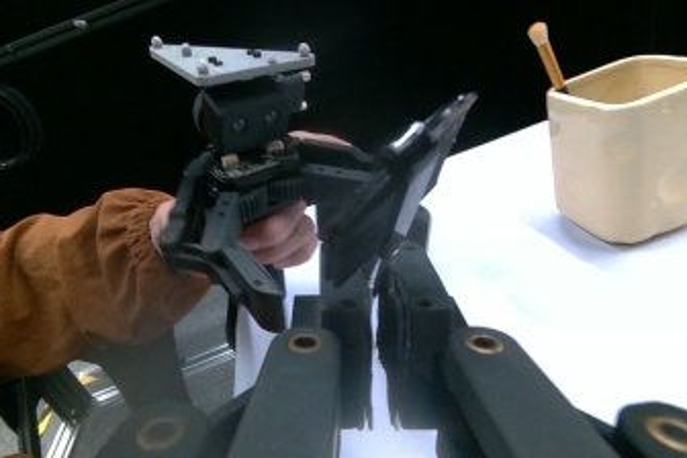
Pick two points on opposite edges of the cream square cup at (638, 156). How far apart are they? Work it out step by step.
Real span ≈ 13.9 cm
Opposite edges: (638, 56), (638, 240)
Apparent span = 240 − 56 = 184 px
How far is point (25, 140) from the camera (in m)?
1.05
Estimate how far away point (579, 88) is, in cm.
33.5
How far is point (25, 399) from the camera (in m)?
1.22
